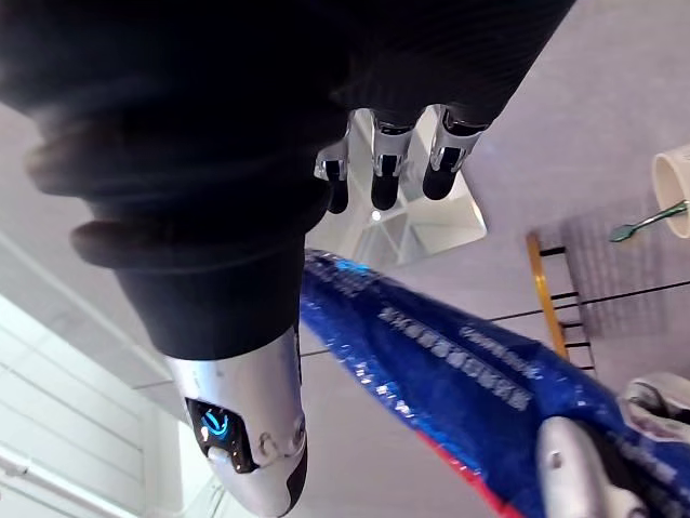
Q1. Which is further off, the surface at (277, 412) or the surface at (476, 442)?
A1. The surface at (476, 442).

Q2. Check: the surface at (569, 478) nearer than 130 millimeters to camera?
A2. Yes.

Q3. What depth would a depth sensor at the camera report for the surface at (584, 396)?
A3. 99 millimeters.

